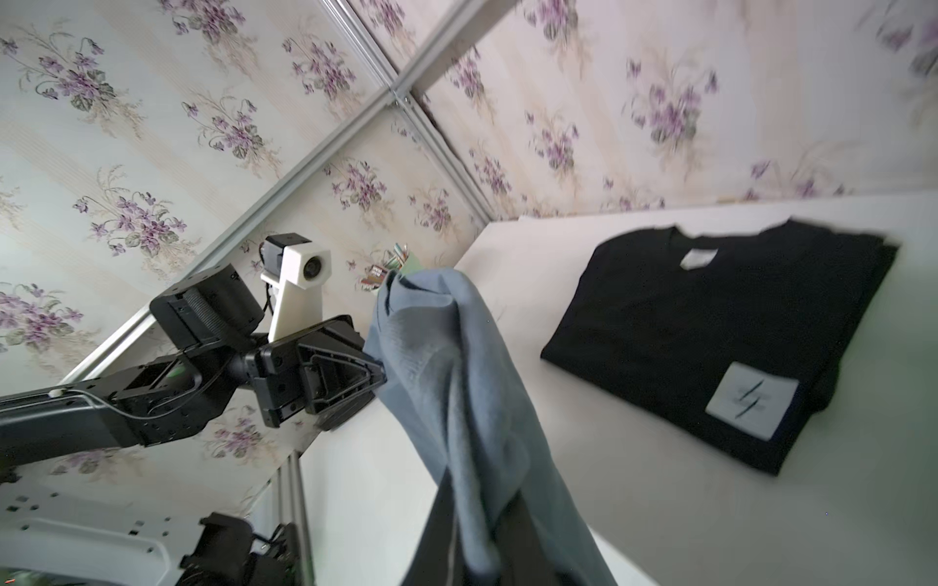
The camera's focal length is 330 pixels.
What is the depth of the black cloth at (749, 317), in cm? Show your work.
True size ≈ 29.3 cm
Edges: (604, 242), (838, 363)
Size in the image = sqrt((838 - 604)^2 + (363 - 242)^2) = 263 px
Depth = focal length * true size / size in the image = 330 * 29.3 / 263 = 36.8 cm
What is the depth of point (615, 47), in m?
0.434
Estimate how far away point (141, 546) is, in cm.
37.0
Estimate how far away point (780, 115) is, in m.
0.368
